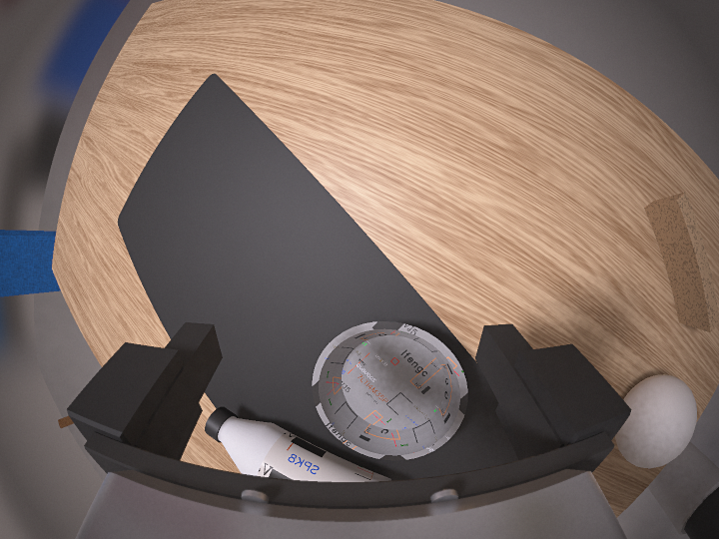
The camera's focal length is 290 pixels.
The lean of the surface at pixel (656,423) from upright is 40°.
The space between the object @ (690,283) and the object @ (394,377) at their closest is 17.3 cm.
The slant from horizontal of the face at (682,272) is 90°.
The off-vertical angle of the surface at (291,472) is 48°.
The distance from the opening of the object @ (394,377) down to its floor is 2.0 cm.
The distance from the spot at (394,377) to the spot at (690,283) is 22.2 cm.
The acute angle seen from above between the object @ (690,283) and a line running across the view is 61°.
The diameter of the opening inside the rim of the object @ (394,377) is 8.9 cm.
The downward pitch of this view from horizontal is 74°.
